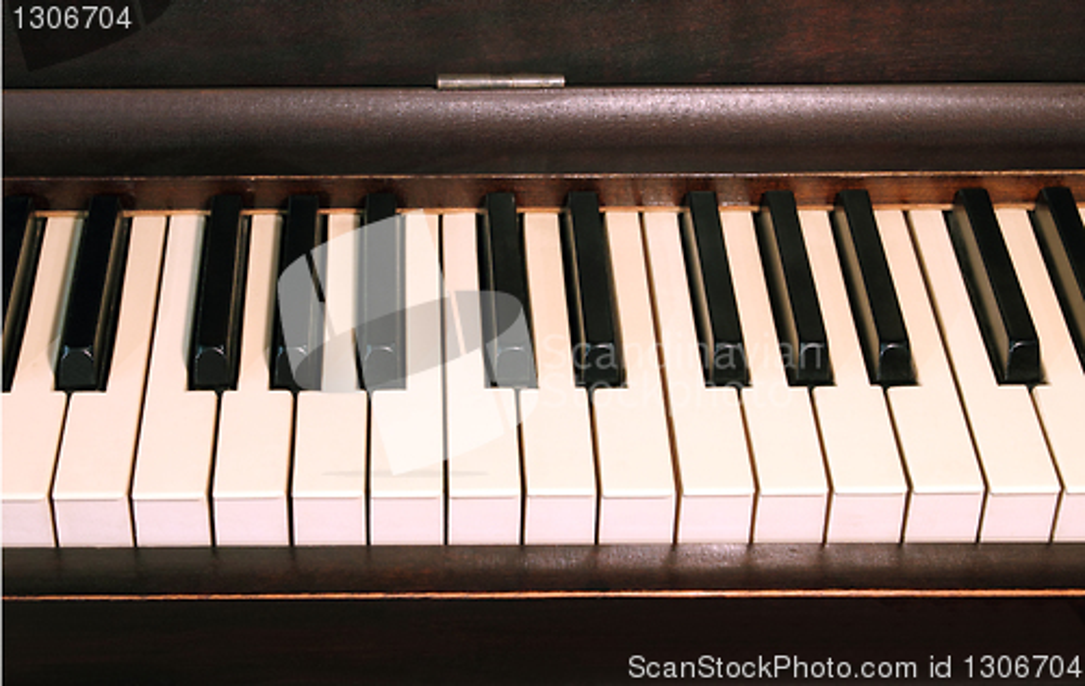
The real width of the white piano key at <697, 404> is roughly 2.1 cm.
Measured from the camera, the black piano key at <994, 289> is 59.5 cm away.
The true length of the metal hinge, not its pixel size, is 4.4 cm.
